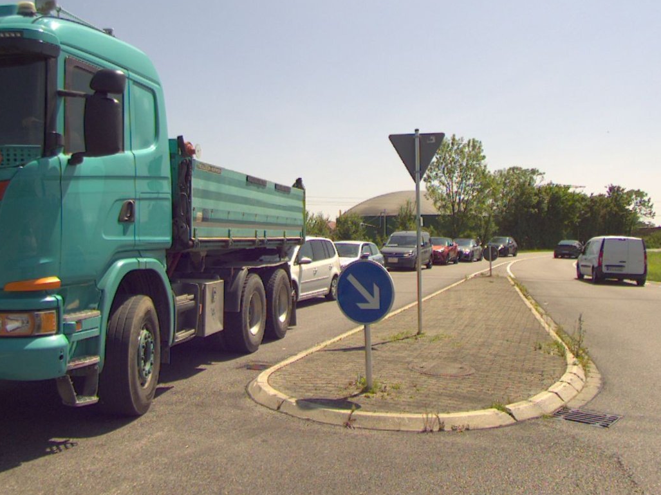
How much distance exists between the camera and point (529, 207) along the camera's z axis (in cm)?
7122

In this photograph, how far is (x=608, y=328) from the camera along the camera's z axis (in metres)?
11.2

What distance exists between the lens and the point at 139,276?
20.4 feet

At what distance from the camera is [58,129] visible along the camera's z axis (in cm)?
457

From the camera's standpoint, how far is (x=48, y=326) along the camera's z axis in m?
4.48

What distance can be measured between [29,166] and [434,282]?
694 inches

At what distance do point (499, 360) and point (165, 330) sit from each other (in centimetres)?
385

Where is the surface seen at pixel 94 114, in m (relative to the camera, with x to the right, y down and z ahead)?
(-1.78, -0.96, 4.61)

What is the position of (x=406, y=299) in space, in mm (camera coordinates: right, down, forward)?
(1827, 1216, 15797)

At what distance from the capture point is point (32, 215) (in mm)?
4387

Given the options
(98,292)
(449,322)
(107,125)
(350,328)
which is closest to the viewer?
(107,125)

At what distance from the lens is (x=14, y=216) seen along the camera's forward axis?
14.2 feet

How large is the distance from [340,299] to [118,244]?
223 cm

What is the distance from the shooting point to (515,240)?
70386 millimetres

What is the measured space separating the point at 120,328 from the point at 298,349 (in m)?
3.45

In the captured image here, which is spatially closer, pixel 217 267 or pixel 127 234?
pixel 127 234

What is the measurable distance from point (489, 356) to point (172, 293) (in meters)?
3.89

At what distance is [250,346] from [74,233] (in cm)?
436

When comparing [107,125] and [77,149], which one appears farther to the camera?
[77,149]

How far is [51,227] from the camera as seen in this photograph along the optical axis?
450cm

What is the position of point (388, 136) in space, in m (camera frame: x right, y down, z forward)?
(0.86, -1.63, 9.77)

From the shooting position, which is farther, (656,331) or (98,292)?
(656,331)

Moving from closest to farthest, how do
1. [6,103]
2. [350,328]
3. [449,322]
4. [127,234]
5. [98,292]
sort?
1. [98,292]
2. [127,234]
3. [6,103]
4. [350,328]
5. [449,322]
